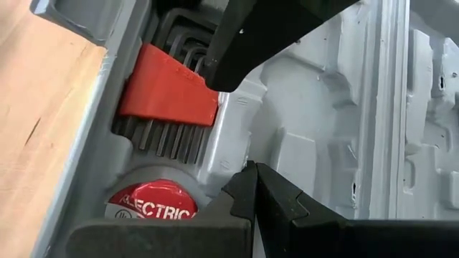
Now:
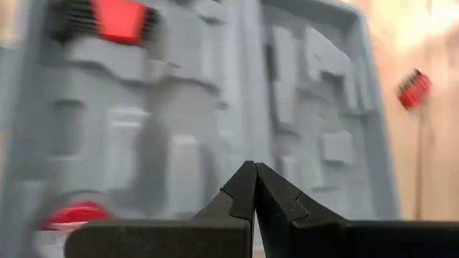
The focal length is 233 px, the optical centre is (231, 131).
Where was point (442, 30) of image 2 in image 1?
out of view
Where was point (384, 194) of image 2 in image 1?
out of view
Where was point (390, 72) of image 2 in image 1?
out of view
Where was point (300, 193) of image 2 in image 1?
on the gripper
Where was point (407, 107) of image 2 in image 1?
out of view
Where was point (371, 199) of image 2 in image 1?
out of view
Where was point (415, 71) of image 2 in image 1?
out of view
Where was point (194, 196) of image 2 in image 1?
hidden
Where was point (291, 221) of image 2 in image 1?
on the gripper
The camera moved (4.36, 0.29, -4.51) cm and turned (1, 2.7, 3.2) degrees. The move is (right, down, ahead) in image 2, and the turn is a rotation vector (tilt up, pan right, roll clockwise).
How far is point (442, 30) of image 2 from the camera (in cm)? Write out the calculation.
Same point in image 1: out of view, so can't triangulate
Depth by eye ~ 30.1 cm
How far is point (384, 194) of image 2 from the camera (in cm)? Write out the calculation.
Same point in image 1: out of view, so can't triangulate
Depth by eye ~ 19.0 cm
